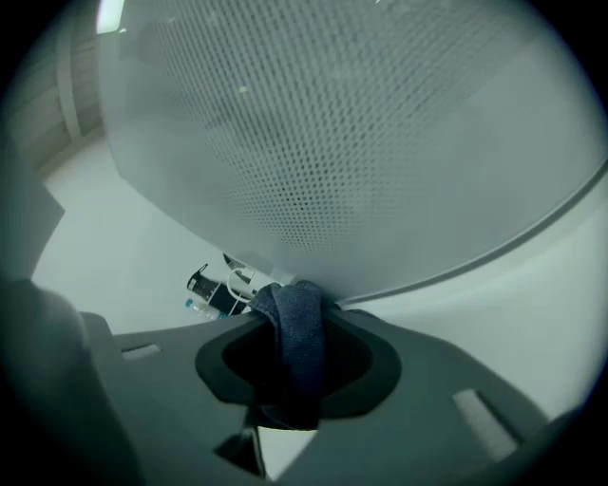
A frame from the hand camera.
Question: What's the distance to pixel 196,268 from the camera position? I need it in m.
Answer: Approximately 0.50 m

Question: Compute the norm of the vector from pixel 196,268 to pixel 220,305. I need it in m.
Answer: Approximately 0.20 m

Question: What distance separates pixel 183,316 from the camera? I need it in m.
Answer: Approximately 0.39 m

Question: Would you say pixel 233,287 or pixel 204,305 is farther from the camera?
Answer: Pixel 233,287

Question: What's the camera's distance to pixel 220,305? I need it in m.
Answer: Approximately 0.43 m

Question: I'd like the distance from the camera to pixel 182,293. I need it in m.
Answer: Approximately 0.43 m

